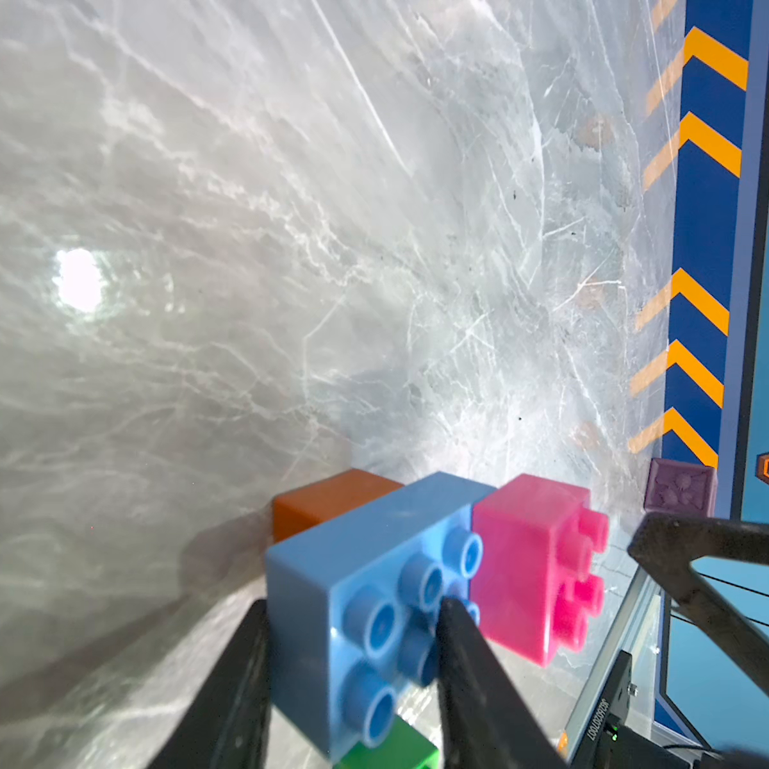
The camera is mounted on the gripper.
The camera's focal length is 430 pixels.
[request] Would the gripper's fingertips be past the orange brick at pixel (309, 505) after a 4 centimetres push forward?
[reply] yes
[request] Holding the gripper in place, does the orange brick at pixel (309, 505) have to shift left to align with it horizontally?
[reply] no
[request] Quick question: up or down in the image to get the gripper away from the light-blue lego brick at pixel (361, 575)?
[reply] down
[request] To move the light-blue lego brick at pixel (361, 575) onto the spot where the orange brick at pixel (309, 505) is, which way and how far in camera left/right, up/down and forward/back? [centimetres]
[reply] 1.3 to the left, 0.4 up, 2.9 forward
